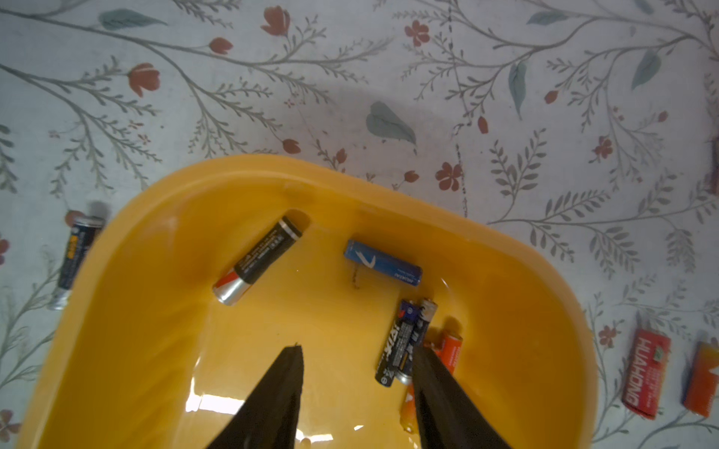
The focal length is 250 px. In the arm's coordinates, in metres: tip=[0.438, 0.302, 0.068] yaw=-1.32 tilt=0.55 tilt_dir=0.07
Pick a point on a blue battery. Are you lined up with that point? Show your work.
Blue battery: pixel (363, 254)
Where the gripper would land: (348, 322)
Error right in the image ≈ 0.006 m
Error up in the image ≈ 0.037 m
Image right, in the arm's axes = (cos(yaw), sin(yaw)) = (cos(-1.32), sin(-1.32)) = (0.248, -0.969)
Image up, in the arm's axes = (-sin(yaw), cos(yaw)) = (0.969, 0.248)
Move = error right * image right + error up * image up = 0.006 * (0.248, -0.969) + 0.037 * (0.969, 0.248) = (0.037, 0.003) m
New position = tip + move = (0.438, 0.302) + (0.037, 0.003) = (0.475, 0.305) m
Distance to move = sqrt(0.037^2 + 0.003^2) = 0.037 m
Lined up (within 0.02 m)? 0.037 >= 0.02, so no
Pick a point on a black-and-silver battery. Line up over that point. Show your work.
Black-and-silver battery: pixel (228, 289)
Where the gripper would land: (348, 322)
Error right in the image ≈ -0.060 m
Error up in the image ≈ 0.020 m
Image right, in the arm's axes = (cos(yaw), sin(yaw)) = (cos(-1.32), sin(-1.32)) = (0.248, -0.969)
Image up, in the arm's axes = (-sin(yaw), cos(yaw)) = (0.969, 0.248)
Move = error right * image right + error up * image up = -0.060 * (0.248, -0.969) + 0.020 * (0.969, 0.248) = (0.005, 0.063) m
New position = tip + move = (0.438, 0.302) + (0.005, 0.063) = (0.443, 0.365) m
Distance to move = sqrt(0.005^2 + 0.063^2) = 0.063 m
Lined up already (within 0.02 m)? 0.063 >= 0.02, so no
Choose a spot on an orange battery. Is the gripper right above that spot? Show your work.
Orange battery: pixel (448, 353)
Where the gripper would land: (348, 322)
Error right in the image ≈ 0.055 m
Error up in the image ≈ -0.015 m
Image right, in the arm's axes = (cos(yaw), sin(yaw)) = (cos(-1.32), sin(-1.32)) = (0.248, -0.969)
Image up, in the arm's axes = (-sin(yaw), cos(yaw)) = (0.969, 0.248)
Move = error right * image right + error up * image up = 0.055 * (0.248, -0.969) + (-0.015) * (0.969, 0.248) = (-0.001, -0.057) m
New position = tip + move = (0.438, 0.302) + (-0.001, -0.057) = (0.437, 0.245) m
Distance to move = sqrt((-0.001)^2 + (-0.057)^2) = 0.057 m
Lined up (within 0.02 m)? 0.057 >= 0.02, so no
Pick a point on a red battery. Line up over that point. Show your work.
Red battery: pixel (650, 351)
Where the gripper would land: (348, 322)
Error right in the image ≈ 0.188 m
Error up in the image ≈ -0.019 m
Image right, in the arm's axes = (cos(yaw), sin(yaw)) = (cos(-1.32), sin(-1.32)) = (0.248, -0.969)
Image up, in the arm's axes = (-sin(yaw), cos(yaw)) = (0.969, 0.248)
Move = error right * image right + error up * image up = 0.188 * (0.248, -0.969) + (-0.019) * (0.969, 0.248) = (0.028, -0.187) m
New position = tip + move = (0.438, 0.302) + (0.028, -0.187) = (0.466, 0.115) m
Distance to move = sqrt(0.028^2 + (-0.187)^2) = 0.189 m
Lined up already (within 0.02 m)? 0.189 >= 0.02, so no
